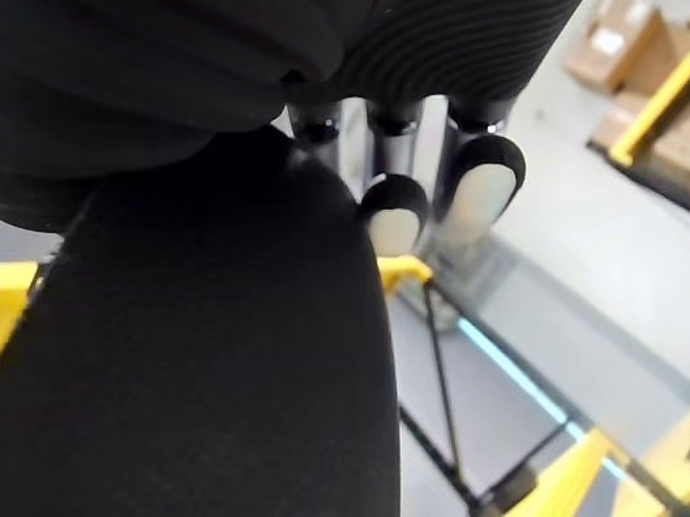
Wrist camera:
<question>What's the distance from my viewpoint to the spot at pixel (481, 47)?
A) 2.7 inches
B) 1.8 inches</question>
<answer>A</answer>
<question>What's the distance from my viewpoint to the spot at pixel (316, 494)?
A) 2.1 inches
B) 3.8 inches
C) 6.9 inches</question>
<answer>A</answer>
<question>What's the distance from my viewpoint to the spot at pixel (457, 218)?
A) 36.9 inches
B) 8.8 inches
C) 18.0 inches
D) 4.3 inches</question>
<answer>D</answer>
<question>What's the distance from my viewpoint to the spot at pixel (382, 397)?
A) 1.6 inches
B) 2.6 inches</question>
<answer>B</answer>
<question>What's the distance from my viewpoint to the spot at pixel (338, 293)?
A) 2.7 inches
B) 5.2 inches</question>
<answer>A</answer>
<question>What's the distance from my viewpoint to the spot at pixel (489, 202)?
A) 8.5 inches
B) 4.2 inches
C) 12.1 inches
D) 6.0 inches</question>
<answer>B</answer>
